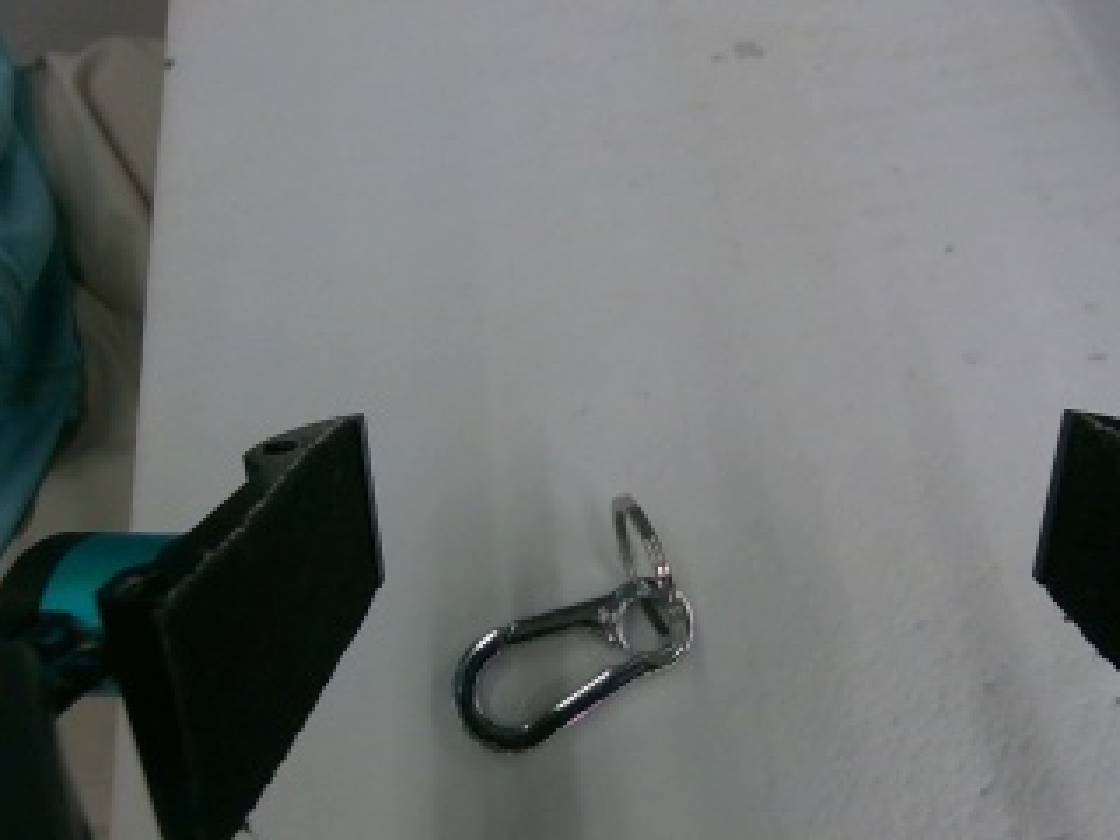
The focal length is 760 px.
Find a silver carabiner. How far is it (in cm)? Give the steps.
Position in the image: (649, 589)
Edges: (485, 744), (664, 562)
Size in pixels = √((664 - 485)² + (744 - 562)²) = 255 px
Actual size ≈ 4.9 cm
Distance = focal length × actual size / size in pixels = 760 × 4.9 / 255 = 14.6 cm
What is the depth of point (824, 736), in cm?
14.7
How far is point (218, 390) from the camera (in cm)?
16.9
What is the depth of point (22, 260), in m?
0.294
